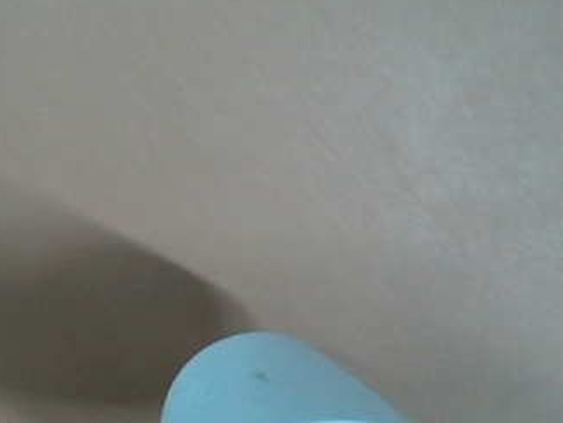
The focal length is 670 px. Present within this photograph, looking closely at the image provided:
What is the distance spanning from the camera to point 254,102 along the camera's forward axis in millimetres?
221

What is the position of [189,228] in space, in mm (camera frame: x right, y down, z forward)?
(-31, 6, 224)

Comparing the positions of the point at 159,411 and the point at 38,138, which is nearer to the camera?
the point at 38,138

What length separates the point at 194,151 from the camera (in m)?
0.219

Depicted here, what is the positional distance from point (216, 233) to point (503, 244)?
10.2cm

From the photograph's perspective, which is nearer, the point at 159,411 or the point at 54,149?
the point at 54,149

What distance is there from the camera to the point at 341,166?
23.1 centimetres

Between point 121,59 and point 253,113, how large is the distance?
45mm

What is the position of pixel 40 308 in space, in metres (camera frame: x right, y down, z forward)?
(-0.082, 0.033, 0.218)

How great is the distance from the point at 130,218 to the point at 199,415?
0.290 feet

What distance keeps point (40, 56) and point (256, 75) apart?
0.067 metres

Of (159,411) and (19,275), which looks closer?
(19,275)

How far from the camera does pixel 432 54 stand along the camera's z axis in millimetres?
230

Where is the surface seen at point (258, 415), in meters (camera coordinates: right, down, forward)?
(-0.005, 0.042, 0.135)

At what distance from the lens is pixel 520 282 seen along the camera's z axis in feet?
0.832

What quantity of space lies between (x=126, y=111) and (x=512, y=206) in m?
0.136

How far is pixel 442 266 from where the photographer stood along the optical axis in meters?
0.246

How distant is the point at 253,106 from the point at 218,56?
0.019 m

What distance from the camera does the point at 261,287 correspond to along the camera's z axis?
0.234 metres

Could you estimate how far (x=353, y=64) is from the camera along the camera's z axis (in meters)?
0.225

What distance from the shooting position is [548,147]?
0.245m
